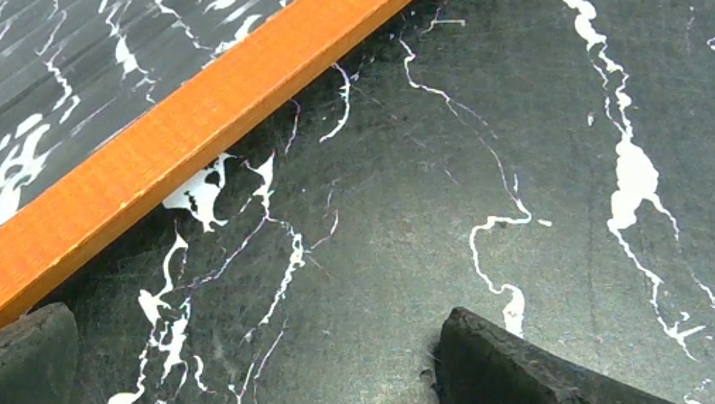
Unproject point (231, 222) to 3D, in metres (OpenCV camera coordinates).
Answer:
(-0.036, 0.006, 0.171)

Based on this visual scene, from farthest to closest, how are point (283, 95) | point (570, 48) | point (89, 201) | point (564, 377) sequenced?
point (570, 48)
point (283, 95)
point (89, 201)
point (564, 377)

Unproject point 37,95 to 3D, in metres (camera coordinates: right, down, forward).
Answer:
(-0.103, -0.035, 0.186)

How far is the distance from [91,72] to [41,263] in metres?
0.08

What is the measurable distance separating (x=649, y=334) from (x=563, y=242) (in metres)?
0.03

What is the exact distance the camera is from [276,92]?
0.540 feet

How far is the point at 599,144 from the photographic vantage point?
0.18 m

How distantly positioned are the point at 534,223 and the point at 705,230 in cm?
4.3

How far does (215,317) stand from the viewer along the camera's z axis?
0.16m

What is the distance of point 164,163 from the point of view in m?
0.15

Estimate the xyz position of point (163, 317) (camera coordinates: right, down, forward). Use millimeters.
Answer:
(-52, 31, 158)

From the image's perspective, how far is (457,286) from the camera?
0.17 metres

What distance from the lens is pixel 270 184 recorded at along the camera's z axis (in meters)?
0.18

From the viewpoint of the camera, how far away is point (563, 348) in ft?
0.52

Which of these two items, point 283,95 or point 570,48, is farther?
point 570,48

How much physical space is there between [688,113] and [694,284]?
0.171 feet

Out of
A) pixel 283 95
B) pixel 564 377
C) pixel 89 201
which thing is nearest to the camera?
pixel 564 377

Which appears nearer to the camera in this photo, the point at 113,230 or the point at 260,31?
the point at 113,230

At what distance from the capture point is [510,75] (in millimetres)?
195

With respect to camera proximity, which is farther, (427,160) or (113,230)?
(427,160)

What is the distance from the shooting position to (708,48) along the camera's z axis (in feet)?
0.66

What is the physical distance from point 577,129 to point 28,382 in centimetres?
15.8
